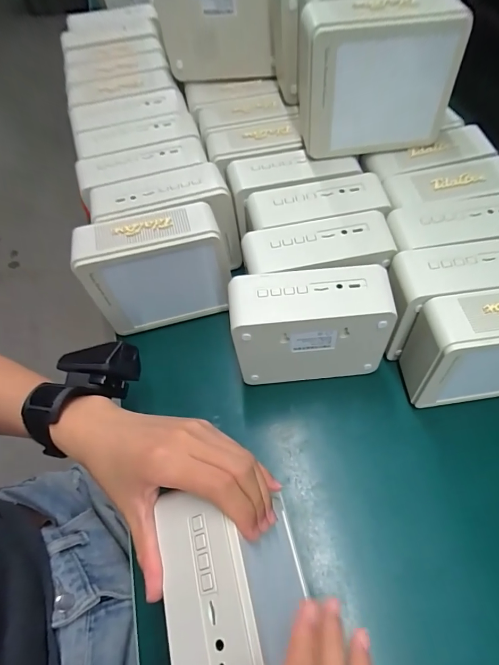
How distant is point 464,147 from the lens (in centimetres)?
40.3

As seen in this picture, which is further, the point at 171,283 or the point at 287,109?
the point at 287,109

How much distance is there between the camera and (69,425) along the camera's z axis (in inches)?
10.65

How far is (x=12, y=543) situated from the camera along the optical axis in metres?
0.310

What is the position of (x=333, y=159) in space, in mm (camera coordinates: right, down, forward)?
(93, -175, 415)

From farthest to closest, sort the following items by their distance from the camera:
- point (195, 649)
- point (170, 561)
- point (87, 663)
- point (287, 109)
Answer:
point (287, 109), point (87, 663), point (170, 561), point (195, 649)

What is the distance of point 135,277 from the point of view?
1.277 ft

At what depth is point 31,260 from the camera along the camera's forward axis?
1.749m

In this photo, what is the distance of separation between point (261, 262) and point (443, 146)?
0.247 metres

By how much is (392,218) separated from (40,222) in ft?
6.396

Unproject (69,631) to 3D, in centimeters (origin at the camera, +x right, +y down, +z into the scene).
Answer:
(-15.6, 26.0, 29.5)

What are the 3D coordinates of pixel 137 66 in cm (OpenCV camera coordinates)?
(-13.8, -33.6, 57.2)

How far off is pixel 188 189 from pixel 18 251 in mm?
1590

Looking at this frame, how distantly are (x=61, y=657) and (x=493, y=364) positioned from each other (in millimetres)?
446

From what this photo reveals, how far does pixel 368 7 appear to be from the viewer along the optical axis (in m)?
0.349

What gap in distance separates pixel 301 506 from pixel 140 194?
344mm

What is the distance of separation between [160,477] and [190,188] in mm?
304

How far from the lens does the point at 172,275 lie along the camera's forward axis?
1.305 feet

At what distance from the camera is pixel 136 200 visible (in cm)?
41.3

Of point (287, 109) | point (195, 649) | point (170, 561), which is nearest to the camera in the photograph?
point (195, 649)

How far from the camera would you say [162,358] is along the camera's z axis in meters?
0.418

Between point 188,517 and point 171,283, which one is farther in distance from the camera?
point 171,283

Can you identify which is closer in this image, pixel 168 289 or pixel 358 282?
pixel 358 282
